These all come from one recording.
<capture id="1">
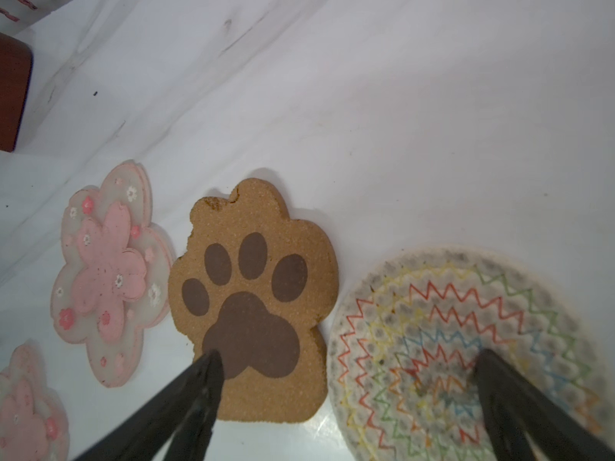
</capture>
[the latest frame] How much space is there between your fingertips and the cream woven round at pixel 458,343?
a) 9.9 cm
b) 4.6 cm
b) 4.6 cm
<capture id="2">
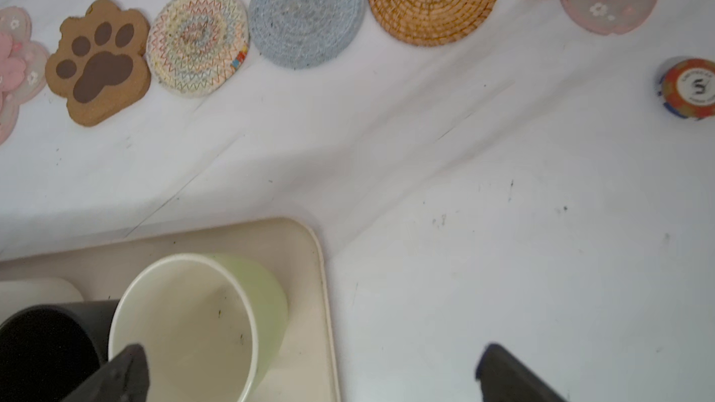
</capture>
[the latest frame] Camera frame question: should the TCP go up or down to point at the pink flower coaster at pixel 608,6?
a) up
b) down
a) up
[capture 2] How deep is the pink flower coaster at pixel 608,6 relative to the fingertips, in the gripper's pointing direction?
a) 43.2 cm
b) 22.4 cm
b) 22.4 cm
